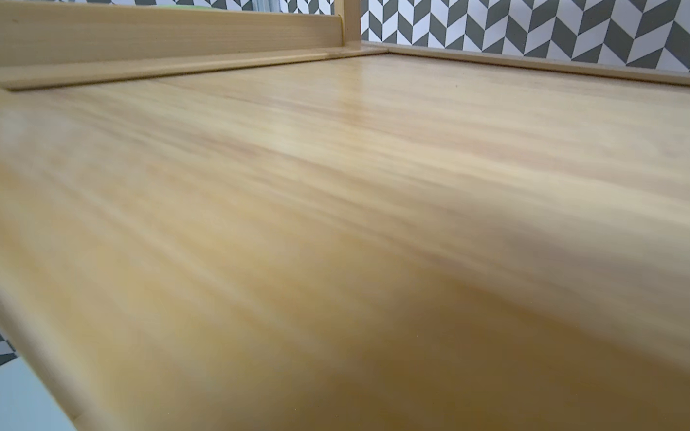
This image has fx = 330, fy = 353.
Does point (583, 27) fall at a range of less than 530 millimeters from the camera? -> yes
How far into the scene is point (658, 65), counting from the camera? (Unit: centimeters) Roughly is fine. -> around 27 centimeters
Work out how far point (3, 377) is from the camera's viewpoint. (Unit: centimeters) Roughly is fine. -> around 42 centimeters
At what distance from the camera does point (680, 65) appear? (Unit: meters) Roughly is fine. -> around 0.26 meters
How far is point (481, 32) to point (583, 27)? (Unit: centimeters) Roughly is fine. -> around 10 centimeters
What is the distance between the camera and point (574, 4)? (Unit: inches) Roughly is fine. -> around 12 inches
